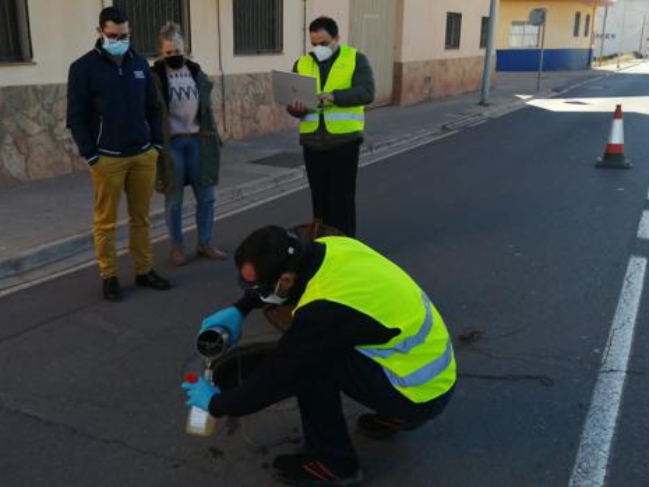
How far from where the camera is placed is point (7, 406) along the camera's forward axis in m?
3.65

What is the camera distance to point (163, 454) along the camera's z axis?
3.27 meters

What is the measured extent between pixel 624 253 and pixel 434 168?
15.3ft

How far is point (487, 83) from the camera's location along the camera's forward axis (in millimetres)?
20255

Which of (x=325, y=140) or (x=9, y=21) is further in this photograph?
(x=9, y=21)

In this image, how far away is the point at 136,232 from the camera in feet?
17.7

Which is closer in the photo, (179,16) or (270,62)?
(179,16)

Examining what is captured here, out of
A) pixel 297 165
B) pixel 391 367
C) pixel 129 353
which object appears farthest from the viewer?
pixel 297 165

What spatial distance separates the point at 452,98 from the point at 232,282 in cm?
1835

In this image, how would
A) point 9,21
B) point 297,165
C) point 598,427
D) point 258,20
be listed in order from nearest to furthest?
point 598,427
point 9,21
point 297,165
point 258,20

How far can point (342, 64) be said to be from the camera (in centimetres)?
557

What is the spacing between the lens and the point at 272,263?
8.61 ft

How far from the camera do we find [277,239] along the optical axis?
2.67 m

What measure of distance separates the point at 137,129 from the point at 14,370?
1886mm

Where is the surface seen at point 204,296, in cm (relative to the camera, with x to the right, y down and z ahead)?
(-89, 39, 531)

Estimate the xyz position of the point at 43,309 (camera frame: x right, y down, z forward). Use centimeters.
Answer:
(-198, 46, 502)

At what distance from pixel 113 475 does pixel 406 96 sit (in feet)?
59.2

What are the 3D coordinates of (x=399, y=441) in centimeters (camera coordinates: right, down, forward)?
(36, 94, 342)

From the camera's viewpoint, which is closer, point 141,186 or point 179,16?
point 141,186

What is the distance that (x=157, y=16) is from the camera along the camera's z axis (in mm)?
10839

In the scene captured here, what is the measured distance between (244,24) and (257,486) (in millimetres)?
11165

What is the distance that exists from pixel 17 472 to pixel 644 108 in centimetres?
2002

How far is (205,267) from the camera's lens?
237 inches
